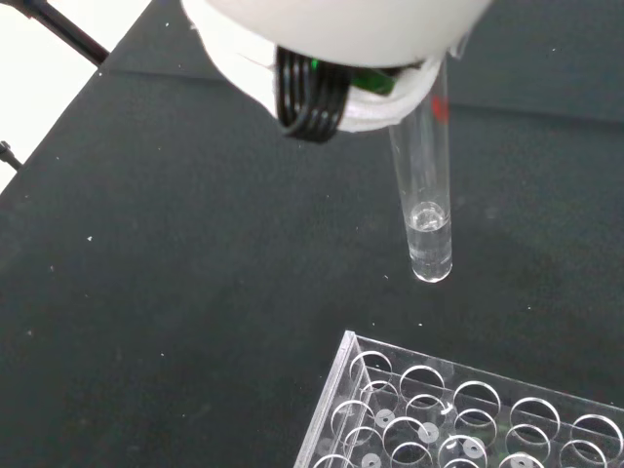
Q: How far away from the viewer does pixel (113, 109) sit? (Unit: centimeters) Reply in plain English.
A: Relative to the camera, pixel (113, 109) sits at a depth of 52.9 centimeters.
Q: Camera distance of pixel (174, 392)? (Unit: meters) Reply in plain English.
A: The camera sees pixel (174, 392) at a depth of 0.363 meters.
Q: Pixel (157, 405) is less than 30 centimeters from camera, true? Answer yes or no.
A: no
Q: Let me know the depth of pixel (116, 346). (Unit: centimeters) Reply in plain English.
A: Pixel (116, 346) appears at a camera distance of 39.0 centimeters.
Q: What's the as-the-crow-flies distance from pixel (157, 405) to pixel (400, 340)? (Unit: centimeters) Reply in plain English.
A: The Euclidean distance from pixel (157, 405) to pixel (400, 340) measures 15.1 centimeters.
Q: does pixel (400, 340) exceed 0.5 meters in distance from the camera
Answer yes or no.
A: no
